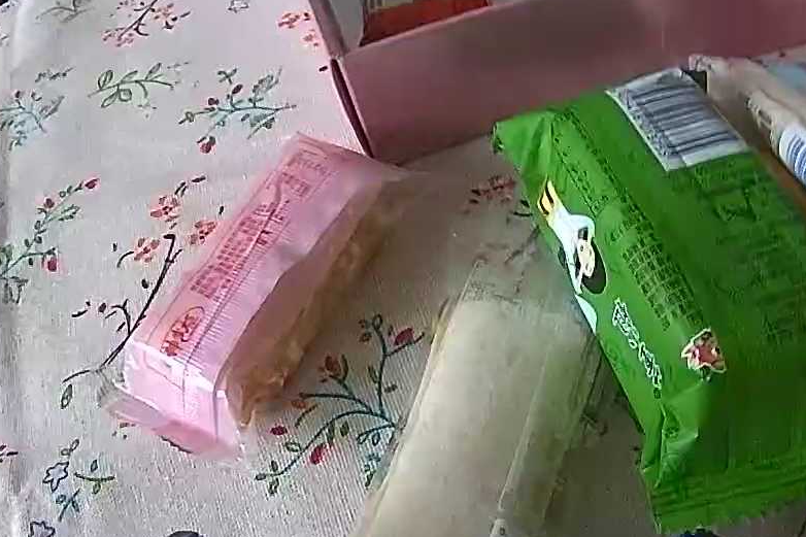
After rotating the image 360 degrees, is the pink wafer pack at (253, 290) on the right or left of the green packet at (696, 300)?
=> Left.
Imagine wiping the image blank with a sideways stroke beginning at the left border. Does the pink wafer pack at (253, 290) vanish ahead of the centre point?
=> Yes.
If you covered the half of the photo that doesn't show the green packet at (696, 300), which half would stay visible, right or left?
=> Right.
